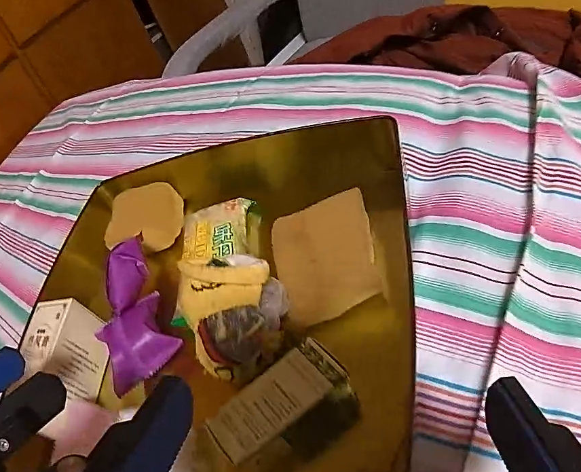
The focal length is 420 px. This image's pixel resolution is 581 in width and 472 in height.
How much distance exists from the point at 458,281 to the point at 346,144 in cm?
12.5

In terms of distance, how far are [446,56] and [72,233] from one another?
52.1 centimetres

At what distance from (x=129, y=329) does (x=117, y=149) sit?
338 mm

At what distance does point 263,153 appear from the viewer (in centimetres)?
31.5

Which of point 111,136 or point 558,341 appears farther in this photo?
point 111,136

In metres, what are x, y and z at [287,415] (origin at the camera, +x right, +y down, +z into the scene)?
(-0.003, 0.082, 0.180)

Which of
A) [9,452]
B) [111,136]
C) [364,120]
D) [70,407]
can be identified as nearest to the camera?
[9,452]

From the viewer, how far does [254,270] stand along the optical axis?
0.219 m

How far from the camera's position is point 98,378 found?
267 mm

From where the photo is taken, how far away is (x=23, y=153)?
701 millimetres

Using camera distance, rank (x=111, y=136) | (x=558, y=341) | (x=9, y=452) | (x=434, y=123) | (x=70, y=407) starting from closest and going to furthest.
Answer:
(x=9, y=452), (x=558, y=341), (x=70, y=407), (x=434, y=123), (x=111, y=136)

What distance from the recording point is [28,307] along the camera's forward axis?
375mm

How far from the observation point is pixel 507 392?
93mm

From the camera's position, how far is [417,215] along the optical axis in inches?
11.09

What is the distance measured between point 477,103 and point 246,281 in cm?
26.2

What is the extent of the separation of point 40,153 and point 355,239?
0.662 meters

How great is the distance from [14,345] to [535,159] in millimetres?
491

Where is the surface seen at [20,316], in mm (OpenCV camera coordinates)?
(-290, 79, 371)

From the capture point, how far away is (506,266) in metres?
0.227

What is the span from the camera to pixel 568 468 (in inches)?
2.43

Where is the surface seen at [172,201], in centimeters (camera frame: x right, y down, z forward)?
(-9.8, -2.9, 33.9)

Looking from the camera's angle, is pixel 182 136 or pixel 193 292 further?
pixel 182 136

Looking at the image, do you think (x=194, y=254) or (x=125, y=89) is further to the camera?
(x=125, y=89)
